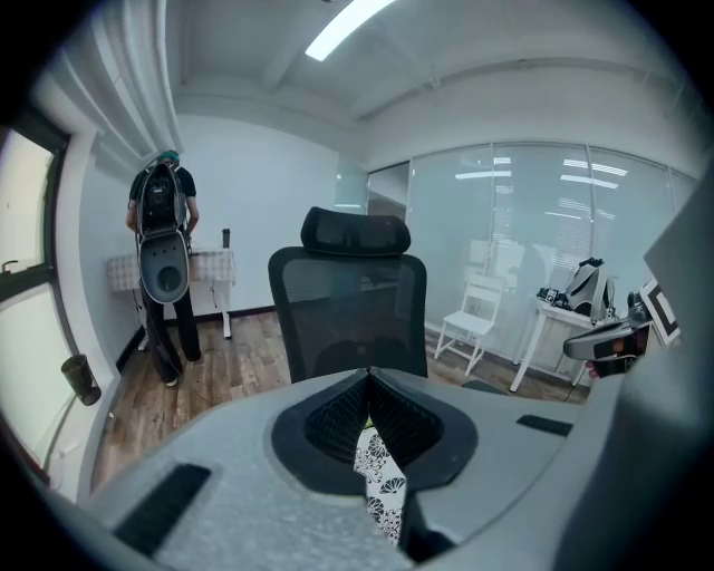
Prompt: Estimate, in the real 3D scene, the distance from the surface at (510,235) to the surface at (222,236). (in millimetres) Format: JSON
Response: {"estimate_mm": 3075}

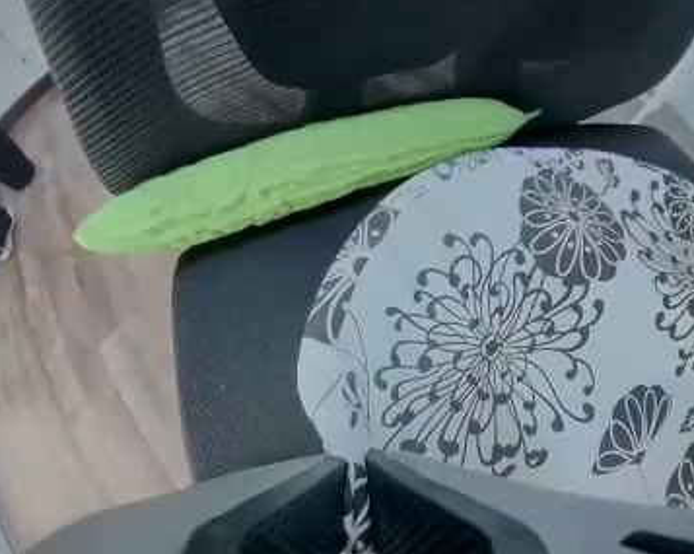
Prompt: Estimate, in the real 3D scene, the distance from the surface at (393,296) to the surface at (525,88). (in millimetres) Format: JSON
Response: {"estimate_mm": 201}

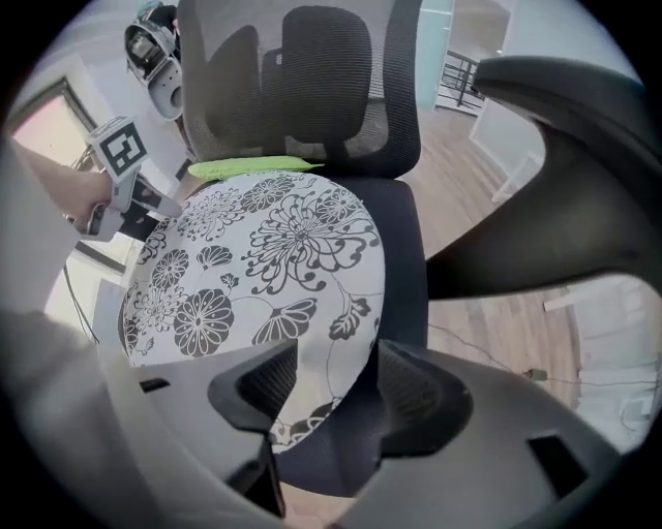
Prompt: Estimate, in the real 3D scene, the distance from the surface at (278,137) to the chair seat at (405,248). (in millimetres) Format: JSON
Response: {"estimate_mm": 292}

